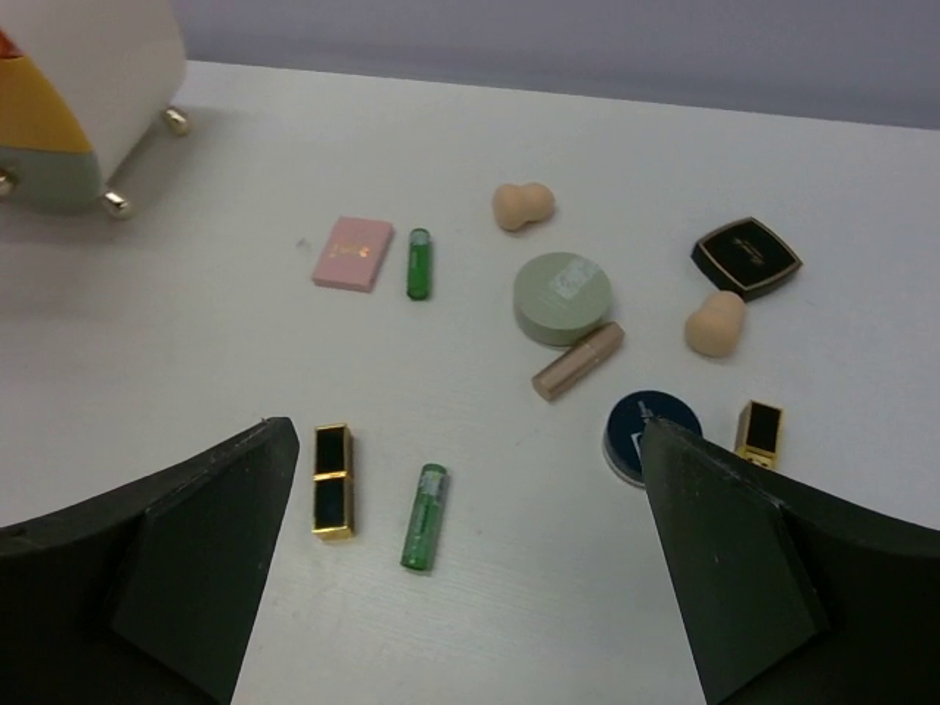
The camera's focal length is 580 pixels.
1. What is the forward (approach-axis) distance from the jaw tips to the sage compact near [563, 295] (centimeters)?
~24.1 centimeters
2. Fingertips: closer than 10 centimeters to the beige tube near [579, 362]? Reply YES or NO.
NO
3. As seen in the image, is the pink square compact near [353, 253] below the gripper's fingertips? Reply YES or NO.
NO
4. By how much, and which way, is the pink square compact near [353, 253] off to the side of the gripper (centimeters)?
left 10.0 centimeters
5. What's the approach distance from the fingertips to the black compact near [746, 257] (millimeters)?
~282 millimeters
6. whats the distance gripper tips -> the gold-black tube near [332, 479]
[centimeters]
~25.9 centimeters
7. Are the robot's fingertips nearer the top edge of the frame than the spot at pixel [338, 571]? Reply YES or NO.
YES
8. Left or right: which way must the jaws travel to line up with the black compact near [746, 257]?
right
